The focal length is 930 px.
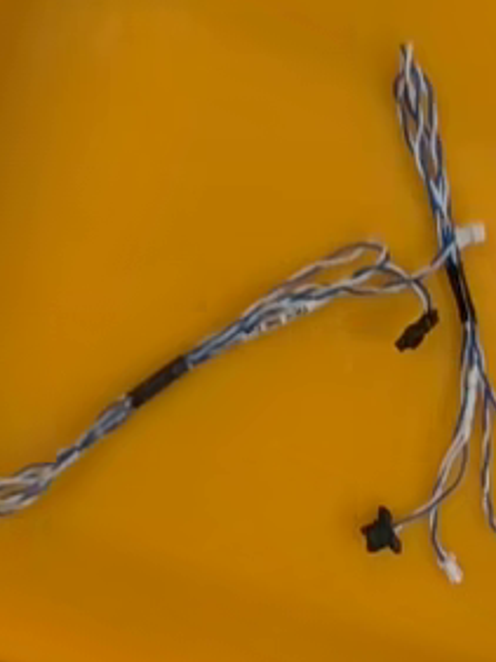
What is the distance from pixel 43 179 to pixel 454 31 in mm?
120

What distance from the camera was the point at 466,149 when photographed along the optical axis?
27.0 cm

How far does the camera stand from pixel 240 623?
0.284 meters

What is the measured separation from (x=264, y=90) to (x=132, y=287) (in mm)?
65

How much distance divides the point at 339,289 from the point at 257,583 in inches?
3.69

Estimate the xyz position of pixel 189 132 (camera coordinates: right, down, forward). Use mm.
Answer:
(-16, -54, 266)

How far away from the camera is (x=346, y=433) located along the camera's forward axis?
278mm

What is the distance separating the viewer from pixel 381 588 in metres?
0.285

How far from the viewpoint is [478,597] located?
287 mm

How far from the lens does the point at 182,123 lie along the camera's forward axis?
26.6 centimetres

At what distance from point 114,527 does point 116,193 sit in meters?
0.097

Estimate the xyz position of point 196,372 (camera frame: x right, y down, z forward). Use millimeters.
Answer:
(-15, 13, 273)

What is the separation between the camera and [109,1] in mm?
262

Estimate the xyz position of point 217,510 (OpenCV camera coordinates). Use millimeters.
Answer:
(-9, 55, 279)

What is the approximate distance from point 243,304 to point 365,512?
7.4cm

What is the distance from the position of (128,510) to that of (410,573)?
9.0 cm

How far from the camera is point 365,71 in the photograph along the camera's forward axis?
266 millimetres

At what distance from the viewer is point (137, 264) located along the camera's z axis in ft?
0.884
